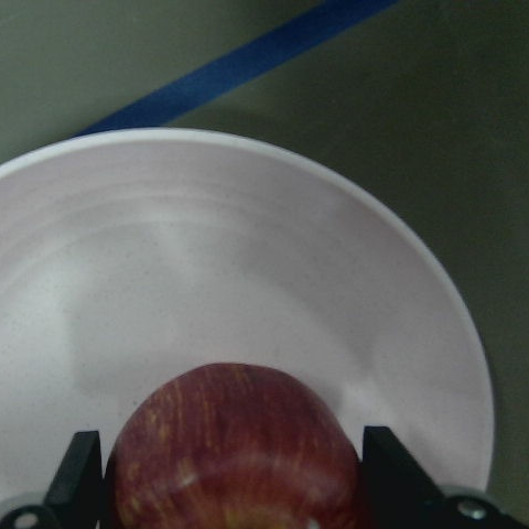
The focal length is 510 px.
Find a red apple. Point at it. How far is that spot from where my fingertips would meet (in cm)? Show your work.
Where the fingertips would meet: at (228, 449), depth ≈ 16.0 cm
Red apple: at (234, 446), depth ≈ 12.4 cm
Forward = object depth − fingertip depth = 12.4 − 16.0 = -3.6 cm
Right of the fingertips ≈ -0.1 cm
Down from the fingertips ≈ -1.4 cm
Distance = √(forward² + right² + down²) = √((-3.6)² + (-0.1)² + (-1.4)²) = 3.9 cm
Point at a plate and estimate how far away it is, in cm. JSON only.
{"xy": [109, 263], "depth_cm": 16.1}
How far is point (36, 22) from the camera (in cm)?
14.9
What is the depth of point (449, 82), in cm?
15.5
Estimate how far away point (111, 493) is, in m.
0.130
